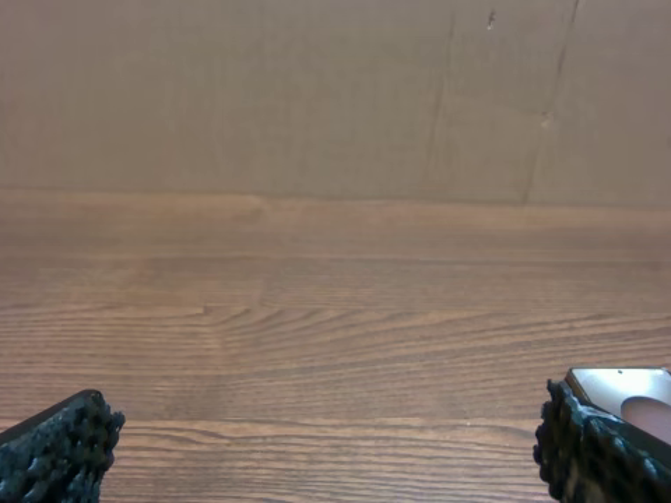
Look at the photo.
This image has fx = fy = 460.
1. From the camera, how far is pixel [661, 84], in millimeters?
576 millimeters
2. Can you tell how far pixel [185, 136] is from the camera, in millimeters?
579 millimeters
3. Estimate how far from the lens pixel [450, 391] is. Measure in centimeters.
32.6 centimeters
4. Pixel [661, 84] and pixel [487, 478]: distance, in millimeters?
566 millimeters
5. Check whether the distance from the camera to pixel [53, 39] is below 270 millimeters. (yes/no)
no
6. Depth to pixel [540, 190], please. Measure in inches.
25.1 inches
